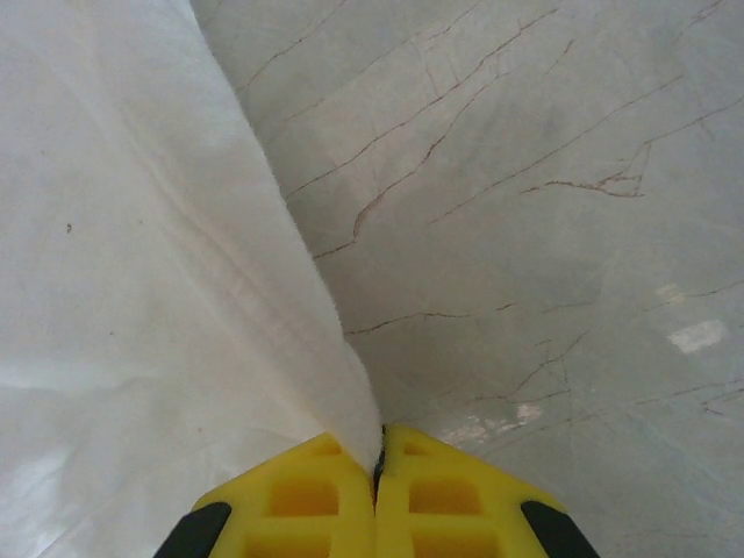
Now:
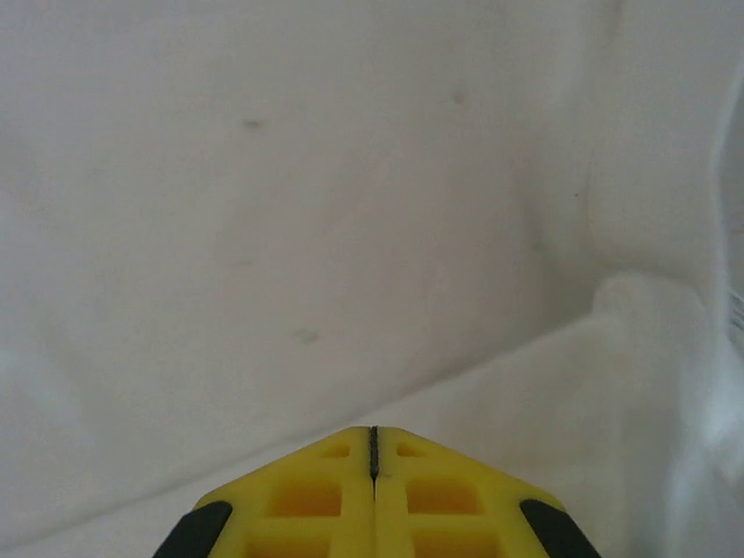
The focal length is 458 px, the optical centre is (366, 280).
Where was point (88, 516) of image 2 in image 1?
out of view
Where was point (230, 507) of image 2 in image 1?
on the gripper
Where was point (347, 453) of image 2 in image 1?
on the gripper
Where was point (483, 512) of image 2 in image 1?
on the gripper
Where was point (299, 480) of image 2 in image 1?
on the gripper
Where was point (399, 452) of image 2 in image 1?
on the gripper
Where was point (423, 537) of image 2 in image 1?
on the gripper
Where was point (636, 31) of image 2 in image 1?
out of view
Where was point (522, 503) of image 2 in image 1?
on the gripper
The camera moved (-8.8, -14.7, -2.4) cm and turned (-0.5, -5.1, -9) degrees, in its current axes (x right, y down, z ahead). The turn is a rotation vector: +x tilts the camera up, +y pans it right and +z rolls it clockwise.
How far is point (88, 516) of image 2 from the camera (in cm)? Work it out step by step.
Match in image 1: out of view, so can't triangulate
Depth by eye ≈ 20.7 cm
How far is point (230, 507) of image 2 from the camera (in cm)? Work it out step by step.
Match in image 1: it moves with the camera, so can't triangulate
Depth by eye ≈ 6.3 cm
